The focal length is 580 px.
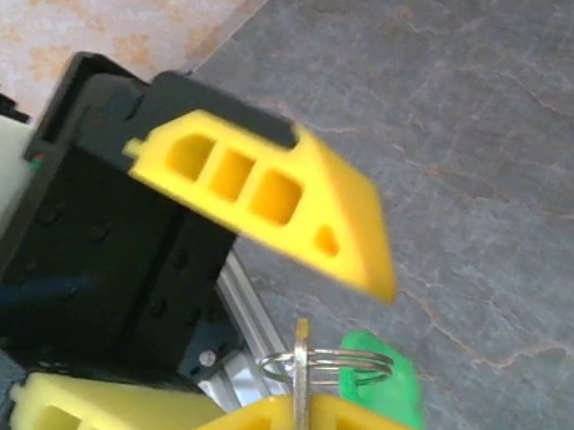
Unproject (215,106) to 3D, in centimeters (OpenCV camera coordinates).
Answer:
(-1.6, -2.5, 13.2)

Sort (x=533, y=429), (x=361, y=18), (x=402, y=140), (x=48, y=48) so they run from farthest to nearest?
(x=48, y=48) → (x=361, y=18) → (x=402, y=140) → (x=533, y=429)

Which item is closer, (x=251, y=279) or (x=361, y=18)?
(x=251, y=279)

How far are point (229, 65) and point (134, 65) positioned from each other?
15.2 centimetres

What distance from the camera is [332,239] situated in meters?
0.119

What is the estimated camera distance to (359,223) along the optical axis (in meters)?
0.121

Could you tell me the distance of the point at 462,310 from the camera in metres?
0.421

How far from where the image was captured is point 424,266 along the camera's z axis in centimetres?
44.9

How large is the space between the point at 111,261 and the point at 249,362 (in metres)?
0.358

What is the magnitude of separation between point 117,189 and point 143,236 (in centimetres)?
1.7

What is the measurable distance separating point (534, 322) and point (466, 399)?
7.1cm

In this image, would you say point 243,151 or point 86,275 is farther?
point 86,275

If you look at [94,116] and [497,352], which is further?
[497,352]

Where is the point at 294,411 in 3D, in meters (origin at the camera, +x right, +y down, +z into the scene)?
(0.001, 0.028, 0.082)

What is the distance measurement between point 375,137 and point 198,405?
0.400 metres

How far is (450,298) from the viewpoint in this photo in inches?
16.90

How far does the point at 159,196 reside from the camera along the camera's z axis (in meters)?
0.168

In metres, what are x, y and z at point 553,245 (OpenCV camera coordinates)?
(0.189, 0.021, 0.402)

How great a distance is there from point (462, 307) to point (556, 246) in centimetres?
7.9

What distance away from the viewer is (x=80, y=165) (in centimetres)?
14.9

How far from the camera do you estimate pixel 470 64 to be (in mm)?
497

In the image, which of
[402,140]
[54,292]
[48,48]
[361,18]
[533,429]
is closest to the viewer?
[54,292]

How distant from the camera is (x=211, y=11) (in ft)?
2.443
